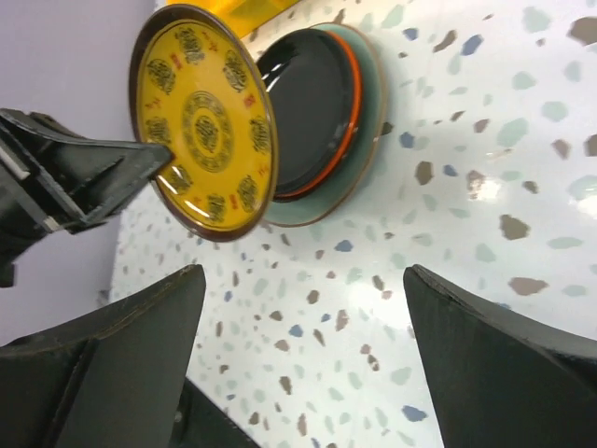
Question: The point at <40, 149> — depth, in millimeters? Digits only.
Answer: 269

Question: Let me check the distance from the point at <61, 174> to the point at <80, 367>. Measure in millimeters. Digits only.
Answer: 259

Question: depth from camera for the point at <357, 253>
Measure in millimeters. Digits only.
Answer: 326

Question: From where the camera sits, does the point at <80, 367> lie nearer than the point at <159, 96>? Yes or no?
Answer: yes

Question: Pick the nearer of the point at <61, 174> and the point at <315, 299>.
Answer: point at <61, 174>

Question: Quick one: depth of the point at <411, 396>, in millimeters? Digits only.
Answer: 281

